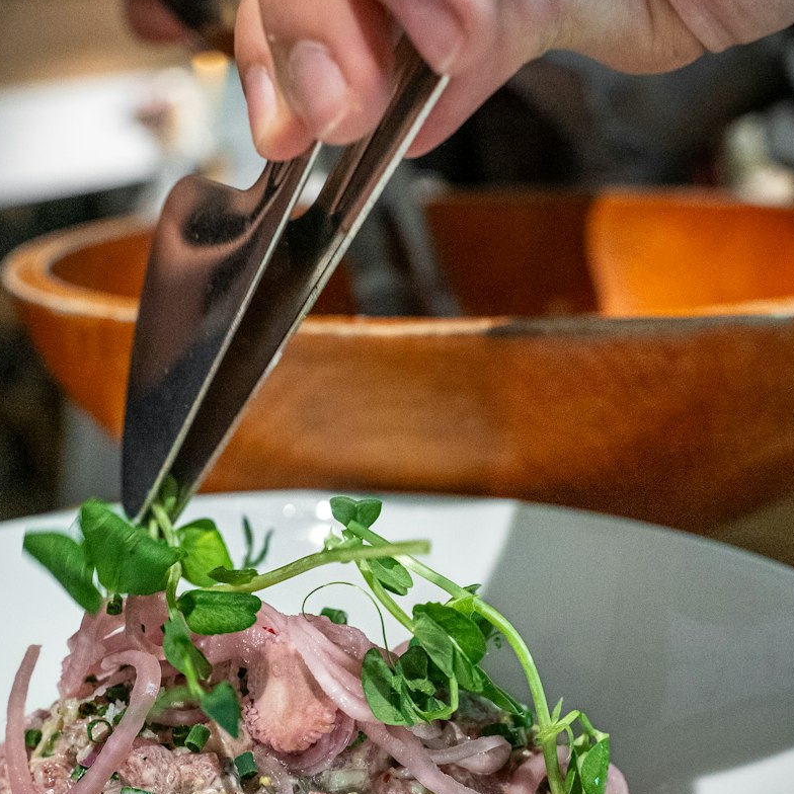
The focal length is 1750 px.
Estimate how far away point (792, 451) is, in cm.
37.3
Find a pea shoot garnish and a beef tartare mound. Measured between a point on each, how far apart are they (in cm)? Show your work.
Pea shoot garnish: pixel (385, 672), depth ≈ 28.5 cm
Beef tartare mound: pixel (285, 777), depth ≈ 29.2 cm
Offset in the image plane ≈ 2.4 cm
Depth offset = 29.2 - 28.5 = 0.7 cm
Straight-line distance = sqrt(offset in the image plane^2 + depth offset^2) = sqrt(2.4^2 + 0.7^2) = 2.5 cm
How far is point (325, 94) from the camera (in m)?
0.232
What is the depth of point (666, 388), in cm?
35.3
